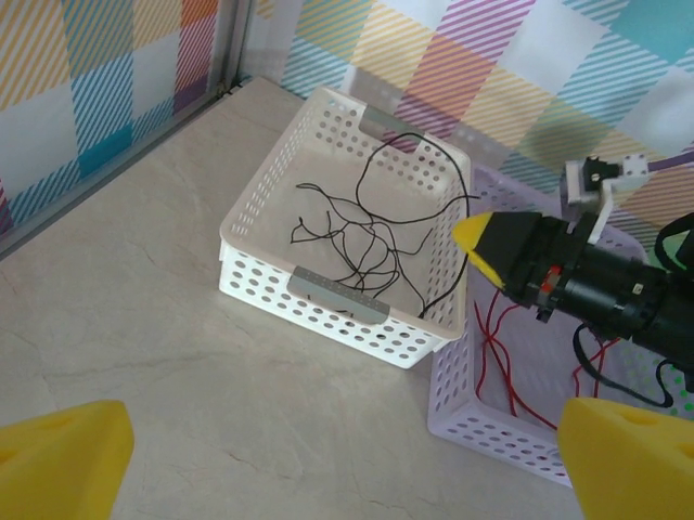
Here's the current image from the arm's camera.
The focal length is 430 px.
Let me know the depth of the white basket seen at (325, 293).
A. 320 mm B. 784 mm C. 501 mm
A
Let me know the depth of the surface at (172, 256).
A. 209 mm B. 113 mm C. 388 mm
C
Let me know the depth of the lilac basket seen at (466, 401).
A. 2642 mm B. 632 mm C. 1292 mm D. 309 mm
D
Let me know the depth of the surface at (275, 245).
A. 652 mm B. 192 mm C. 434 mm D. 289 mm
C
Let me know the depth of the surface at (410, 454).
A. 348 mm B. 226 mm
A
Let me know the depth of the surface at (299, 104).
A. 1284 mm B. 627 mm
B
